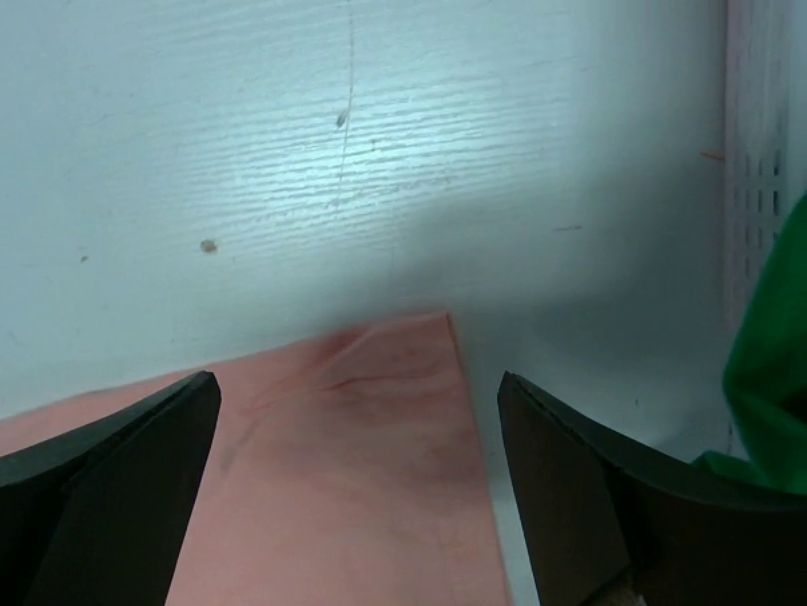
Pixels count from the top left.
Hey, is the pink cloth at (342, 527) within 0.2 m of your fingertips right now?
Yes.

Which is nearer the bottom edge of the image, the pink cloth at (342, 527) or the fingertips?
The pink cloth at (342, 527).

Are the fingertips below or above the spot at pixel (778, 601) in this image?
Above.

